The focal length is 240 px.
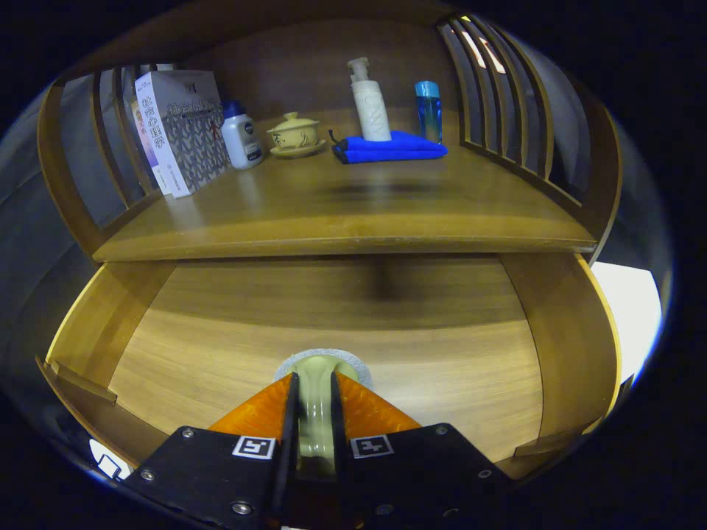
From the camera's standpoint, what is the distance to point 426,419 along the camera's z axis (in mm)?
148

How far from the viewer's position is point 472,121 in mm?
308

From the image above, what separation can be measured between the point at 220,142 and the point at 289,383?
15.93 inches

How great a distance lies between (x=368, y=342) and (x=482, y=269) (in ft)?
0.591

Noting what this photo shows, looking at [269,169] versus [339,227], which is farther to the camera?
[269,169]

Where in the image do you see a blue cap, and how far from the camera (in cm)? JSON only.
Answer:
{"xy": [233, 110], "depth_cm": 24.2}

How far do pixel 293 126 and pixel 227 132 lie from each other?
9.5 centimetres

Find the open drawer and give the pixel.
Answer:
(78,347)

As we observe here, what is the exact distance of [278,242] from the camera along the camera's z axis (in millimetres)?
146

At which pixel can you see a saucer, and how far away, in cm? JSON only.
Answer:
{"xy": [297, 152], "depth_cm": 30.5}

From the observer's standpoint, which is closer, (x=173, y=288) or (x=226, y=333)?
(x=226, y=333)

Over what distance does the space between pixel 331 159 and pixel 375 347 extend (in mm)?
266

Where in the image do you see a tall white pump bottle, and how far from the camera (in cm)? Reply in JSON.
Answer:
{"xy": [370, 103], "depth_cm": 27.7}

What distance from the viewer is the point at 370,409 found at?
3.57 inches

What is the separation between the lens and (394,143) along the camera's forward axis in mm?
269

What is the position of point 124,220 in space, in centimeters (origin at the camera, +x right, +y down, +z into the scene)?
(-31.3, -7.9, 21.6)

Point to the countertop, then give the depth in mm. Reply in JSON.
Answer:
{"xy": [335, 221], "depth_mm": 157}

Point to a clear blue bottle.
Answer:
[428, 110]

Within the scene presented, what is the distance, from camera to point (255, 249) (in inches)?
5.88

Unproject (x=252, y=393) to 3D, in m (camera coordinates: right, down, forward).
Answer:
(-0.083, 0.128, 0.166)

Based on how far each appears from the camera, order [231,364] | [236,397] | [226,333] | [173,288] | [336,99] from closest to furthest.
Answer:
1. [236,397]
2. [231,364]
3. [226,333]
4. [173,288]
5. [336,99]

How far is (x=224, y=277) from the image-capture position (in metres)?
0.283

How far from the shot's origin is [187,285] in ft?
0.898
